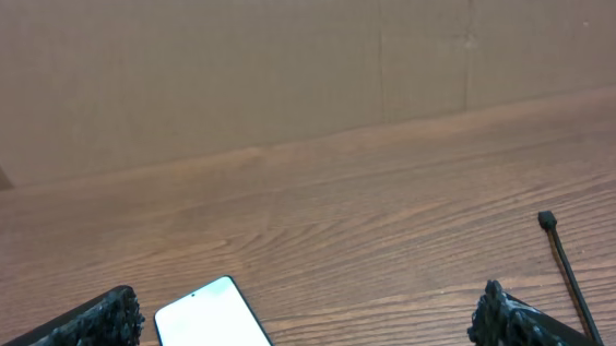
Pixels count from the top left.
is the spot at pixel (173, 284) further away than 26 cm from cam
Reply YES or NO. YES
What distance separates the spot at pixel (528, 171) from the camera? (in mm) 429
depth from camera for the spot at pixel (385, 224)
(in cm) 38.4
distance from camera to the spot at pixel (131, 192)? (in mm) 542
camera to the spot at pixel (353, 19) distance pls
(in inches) 21.3
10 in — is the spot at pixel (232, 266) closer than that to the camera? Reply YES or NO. NO
